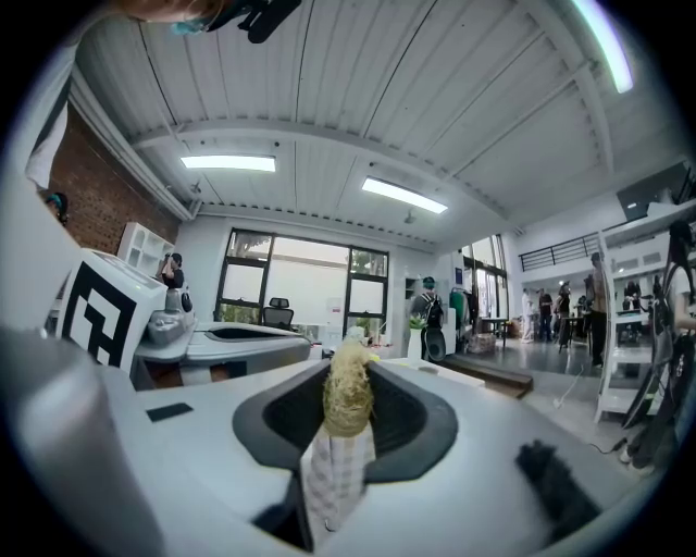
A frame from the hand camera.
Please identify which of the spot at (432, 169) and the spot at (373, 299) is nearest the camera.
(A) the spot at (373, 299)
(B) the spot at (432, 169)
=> B
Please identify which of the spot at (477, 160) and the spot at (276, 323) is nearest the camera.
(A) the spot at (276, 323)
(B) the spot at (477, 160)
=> B
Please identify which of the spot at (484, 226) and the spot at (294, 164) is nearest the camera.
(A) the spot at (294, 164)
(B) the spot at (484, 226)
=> A
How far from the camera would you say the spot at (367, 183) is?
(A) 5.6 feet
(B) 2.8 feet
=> A
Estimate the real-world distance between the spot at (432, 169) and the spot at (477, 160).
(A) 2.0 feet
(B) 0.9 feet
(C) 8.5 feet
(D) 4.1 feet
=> A
